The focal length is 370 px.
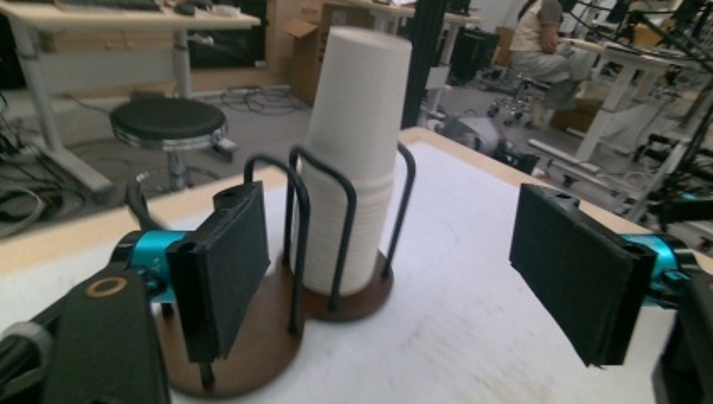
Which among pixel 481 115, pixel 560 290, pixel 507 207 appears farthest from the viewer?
pixel 481 115

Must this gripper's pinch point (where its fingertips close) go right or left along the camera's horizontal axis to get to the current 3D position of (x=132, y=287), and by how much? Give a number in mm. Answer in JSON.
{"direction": "left", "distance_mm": 47}

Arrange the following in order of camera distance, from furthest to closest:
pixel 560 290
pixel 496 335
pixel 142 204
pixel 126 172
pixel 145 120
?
pixel 126 172
pixel 145 120
pixel 496 335
pixel 142 204
pixel 560 290

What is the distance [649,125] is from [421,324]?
331.7 cm

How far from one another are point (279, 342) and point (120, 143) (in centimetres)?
185.6

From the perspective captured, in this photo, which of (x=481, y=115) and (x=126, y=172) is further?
(x=481, y=115)

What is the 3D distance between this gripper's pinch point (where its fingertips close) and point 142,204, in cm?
13.2

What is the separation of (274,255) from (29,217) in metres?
1.318

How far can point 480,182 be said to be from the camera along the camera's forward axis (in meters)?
0.563

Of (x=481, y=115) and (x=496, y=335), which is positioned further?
(x=481, y=115)

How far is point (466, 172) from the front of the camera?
582 mm

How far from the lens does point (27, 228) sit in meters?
1.165

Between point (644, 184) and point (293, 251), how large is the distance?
278.4cm

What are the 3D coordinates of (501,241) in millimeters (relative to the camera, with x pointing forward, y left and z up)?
(434, -173, -47)

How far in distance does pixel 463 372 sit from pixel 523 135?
2901 millimetres

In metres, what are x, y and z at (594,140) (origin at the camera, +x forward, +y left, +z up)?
(2.389, -1.566, 0.404)

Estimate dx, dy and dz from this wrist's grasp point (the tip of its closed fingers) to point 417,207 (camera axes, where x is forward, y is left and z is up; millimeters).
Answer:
(354, -68, 0)

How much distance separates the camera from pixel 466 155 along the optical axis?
0.688 metres

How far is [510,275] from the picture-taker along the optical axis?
1.261 feet

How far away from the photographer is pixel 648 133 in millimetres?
2824

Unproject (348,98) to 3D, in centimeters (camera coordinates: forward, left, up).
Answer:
(23.0, 0.5, 6.5)

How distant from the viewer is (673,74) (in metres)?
1.216

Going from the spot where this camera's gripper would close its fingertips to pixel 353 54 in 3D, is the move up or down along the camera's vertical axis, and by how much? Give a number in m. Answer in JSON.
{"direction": "up", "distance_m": 0.096}

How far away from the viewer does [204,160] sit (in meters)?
1.708

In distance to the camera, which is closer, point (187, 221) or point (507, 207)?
point (187, 221)

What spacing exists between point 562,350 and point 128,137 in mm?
1088

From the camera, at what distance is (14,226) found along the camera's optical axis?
45.67 inches
